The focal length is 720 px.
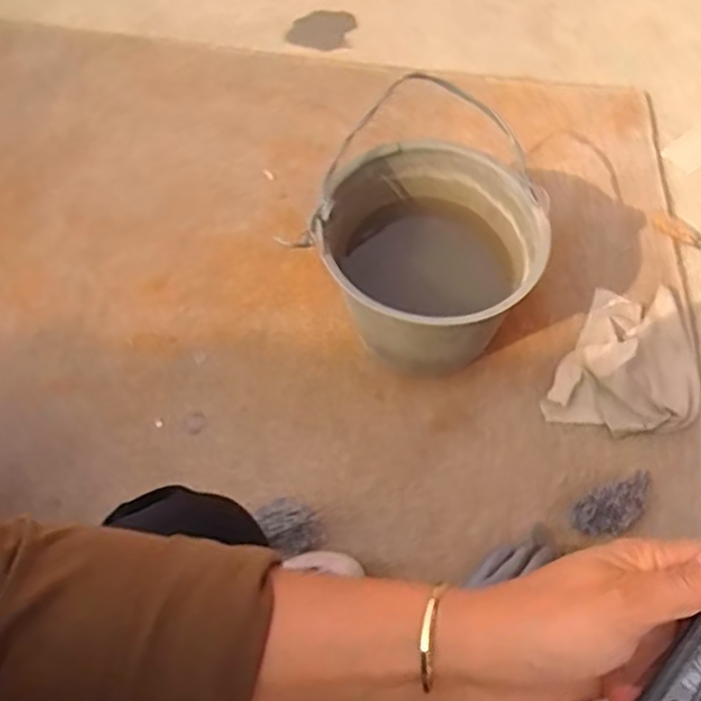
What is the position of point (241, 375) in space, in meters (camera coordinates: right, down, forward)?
(-0.145, 0.030, 1.035)

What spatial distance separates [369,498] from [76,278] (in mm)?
560

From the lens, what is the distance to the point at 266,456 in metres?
0.97

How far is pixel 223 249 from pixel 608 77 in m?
0.81

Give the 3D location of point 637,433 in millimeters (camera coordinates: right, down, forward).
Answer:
(388, 111, 942)

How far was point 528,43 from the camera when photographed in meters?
1.34

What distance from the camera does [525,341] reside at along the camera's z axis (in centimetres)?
104.1

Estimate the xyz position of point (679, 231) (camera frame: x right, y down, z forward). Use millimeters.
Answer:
(553, -200, 1133)

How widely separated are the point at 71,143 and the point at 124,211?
197 mm

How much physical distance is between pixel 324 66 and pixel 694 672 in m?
1.25

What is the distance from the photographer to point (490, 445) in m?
0.96

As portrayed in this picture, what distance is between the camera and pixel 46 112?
134.1 centimetres

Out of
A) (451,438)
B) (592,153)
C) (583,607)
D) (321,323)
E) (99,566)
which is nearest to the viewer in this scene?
(583,607)

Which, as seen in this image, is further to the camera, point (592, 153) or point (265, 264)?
point (592, 153)

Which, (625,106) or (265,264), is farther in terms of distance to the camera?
(625,106)

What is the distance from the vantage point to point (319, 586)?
1.152 feet

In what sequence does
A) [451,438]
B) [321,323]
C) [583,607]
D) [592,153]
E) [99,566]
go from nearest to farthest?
[583,607] → [99,566] → [451,438] → [321,323] → [592,153]

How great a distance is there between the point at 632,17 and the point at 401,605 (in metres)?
1.55

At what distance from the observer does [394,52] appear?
137.6 centimetres

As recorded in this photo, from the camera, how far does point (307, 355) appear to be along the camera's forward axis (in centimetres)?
104.1

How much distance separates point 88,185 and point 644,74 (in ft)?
3.51

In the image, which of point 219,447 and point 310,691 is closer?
point 310,691

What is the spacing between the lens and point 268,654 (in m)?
0.33
